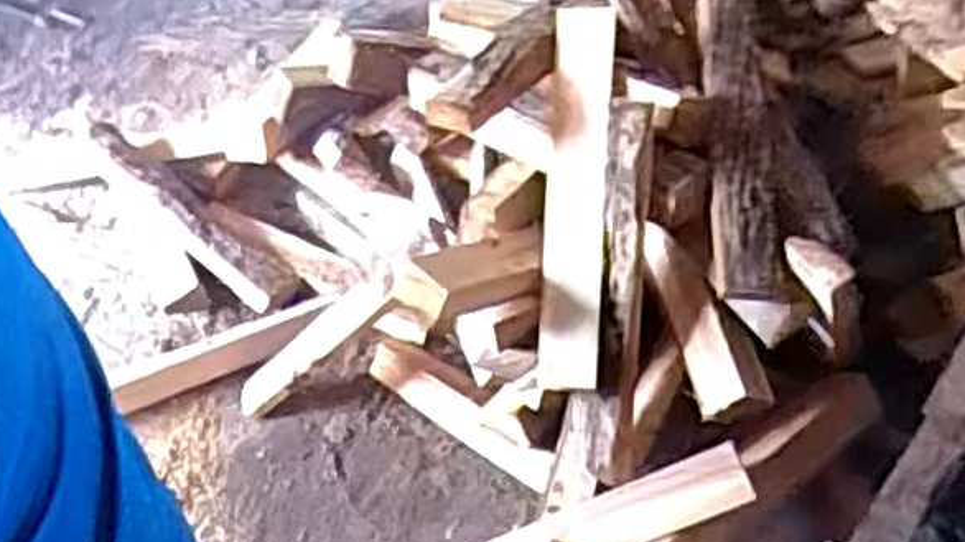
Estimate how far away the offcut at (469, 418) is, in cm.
179.9
